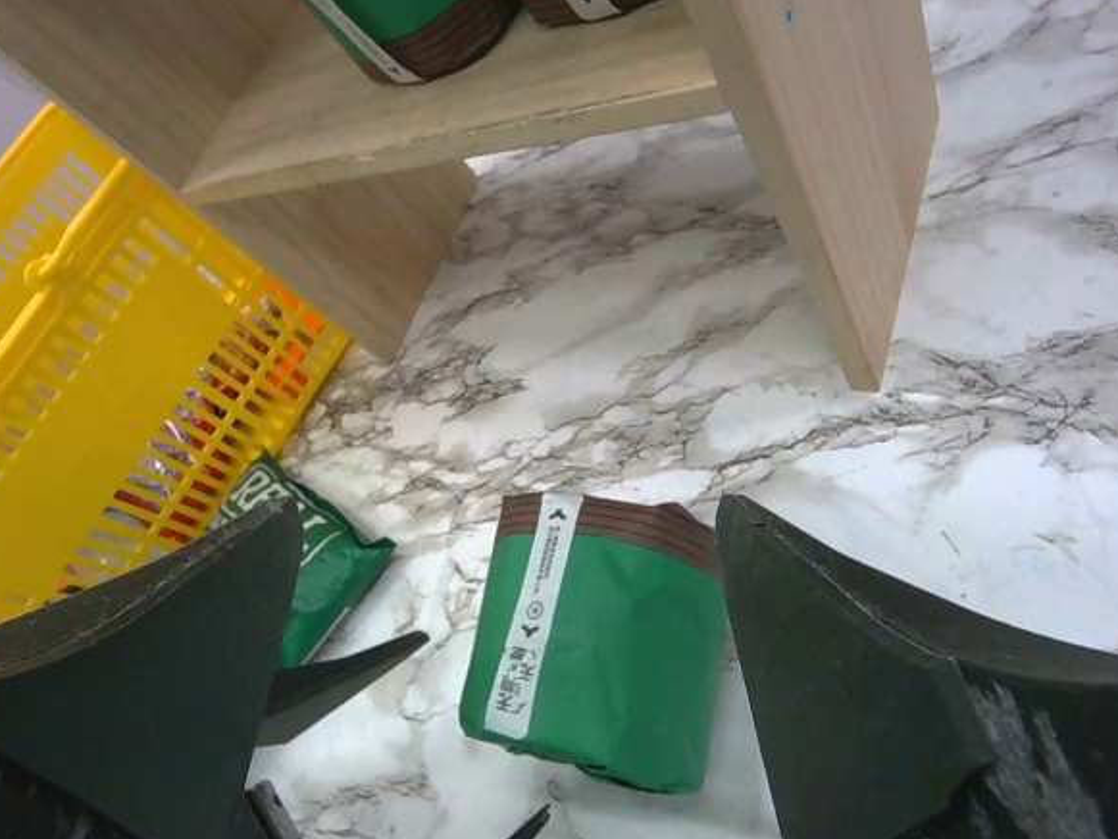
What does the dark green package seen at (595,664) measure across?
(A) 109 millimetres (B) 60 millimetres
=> (A)
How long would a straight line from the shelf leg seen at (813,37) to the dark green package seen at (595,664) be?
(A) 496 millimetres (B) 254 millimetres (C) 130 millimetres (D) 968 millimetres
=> (B)
